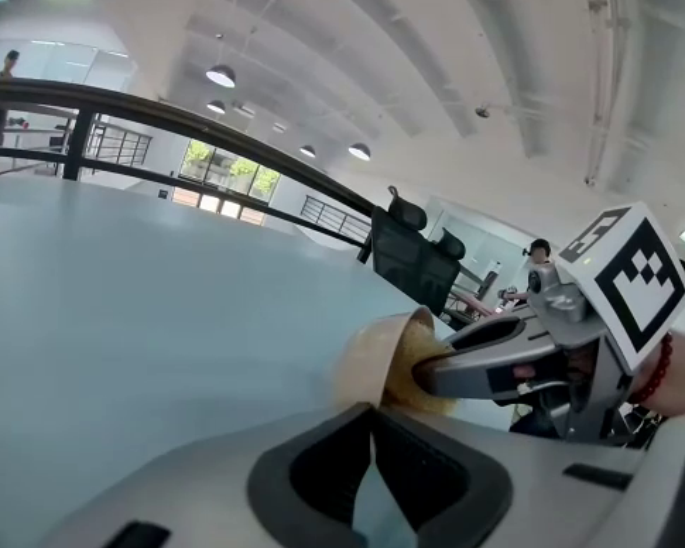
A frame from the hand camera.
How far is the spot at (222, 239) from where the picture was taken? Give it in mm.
Approximately 441 mm.
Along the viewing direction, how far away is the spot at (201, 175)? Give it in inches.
Estimated at 209.6 in.
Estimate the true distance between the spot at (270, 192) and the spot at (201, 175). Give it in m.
I'd say 2.064 m.
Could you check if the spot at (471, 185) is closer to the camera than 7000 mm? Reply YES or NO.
YES
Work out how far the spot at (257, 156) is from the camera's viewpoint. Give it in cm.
Its depth is about 74.4 cm.
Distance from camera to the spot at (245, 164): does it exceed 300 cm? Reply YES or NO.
YES
